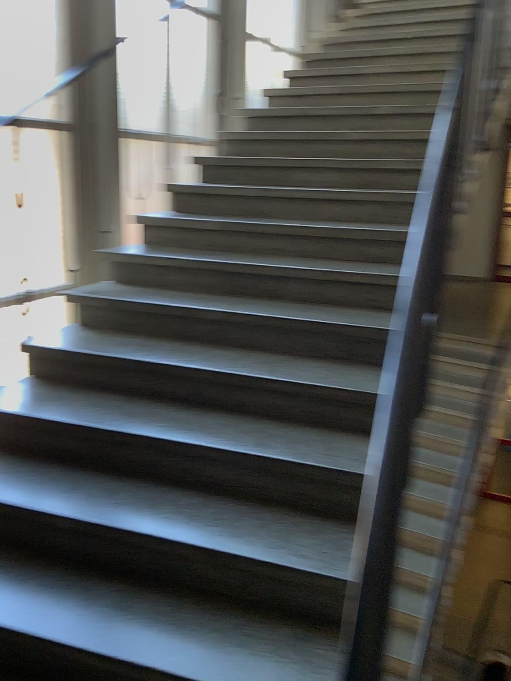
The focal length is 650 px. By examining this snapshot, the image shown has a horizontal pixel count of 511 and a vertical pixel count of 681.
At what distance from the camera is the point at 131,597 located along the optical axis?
6.13ft

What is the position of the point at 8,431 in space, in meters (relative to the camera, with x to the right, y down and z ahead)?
(-0.90, 0.33, 2.38)

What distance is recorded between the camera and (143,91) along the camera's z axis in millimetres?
4312

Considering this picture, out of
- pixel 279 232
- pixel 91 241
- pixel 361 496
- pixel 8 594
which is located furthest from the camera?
pixel 91 241

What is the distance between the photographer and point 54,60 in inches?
133

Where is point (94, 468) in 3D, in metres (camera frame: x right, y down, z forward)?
(-0.56, 0.45, 2.30)

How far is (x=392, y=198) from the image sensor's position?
319cm

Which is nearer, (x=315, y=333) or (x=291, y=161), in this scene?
(x=315, y=333)

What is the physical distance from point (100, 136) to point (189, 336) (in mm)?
1345

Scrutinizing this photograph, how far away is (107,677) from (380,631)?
3.66 feet

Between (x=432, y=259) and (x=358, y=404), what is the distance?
1.92 ft

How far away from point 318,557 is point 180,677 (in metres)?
0.46

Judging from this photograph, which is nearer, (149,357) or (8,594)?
(8,594)

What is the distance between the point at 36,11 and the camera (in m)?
3.34

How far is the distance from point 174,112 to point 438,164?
228 cm

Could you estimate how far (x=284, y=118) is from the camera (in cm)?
423

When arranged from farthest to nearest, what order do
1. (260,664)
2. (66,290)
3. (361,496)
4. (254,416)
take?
1. (66,290)
2. (254,416)
3. (260,664)
4. (361,496)

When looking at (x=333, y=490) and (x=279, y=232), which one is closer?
(x=333, y=490)

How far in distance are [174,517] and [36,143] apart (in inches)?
81.6

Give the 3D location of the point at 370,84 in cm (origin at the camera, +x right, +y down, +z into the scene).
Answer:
(78, -172, 434)

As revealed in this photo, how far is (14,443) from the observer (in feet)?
7.80

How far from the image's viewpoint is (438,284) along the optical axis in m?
2.30

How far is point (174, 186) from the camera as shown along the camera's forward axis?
12.5 feet
